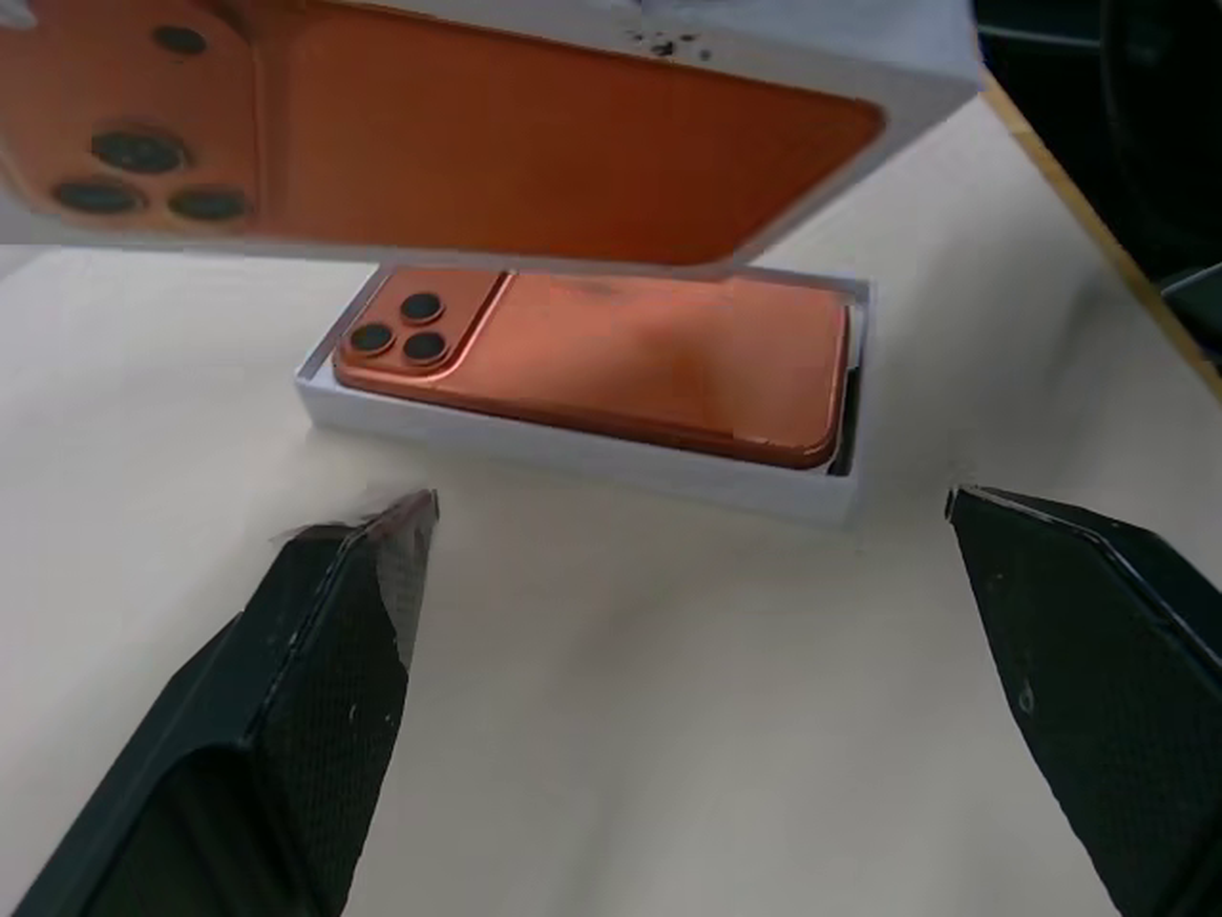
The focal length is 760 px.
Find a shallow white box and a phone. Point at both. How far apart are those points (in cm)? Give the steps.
Shallow white box: at (821, 495), depth ≈ 20.8 cm
Phone: at (732, 367), depth ≈ 22.3 cm
Offset in the image plane ≈ 4.4 cm
Depth offset = 22.3 - 20.8 = 1.5 cm
Straight-line distance = sqrt(offset in the image plane^2 + depth offset^2) = sqrt(4.4^2 + 1.5^2) = 4.6 cm
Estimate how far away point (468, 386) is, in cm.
22.3
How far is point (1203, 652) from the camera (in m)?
0.061
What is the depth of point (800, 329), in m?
0.232
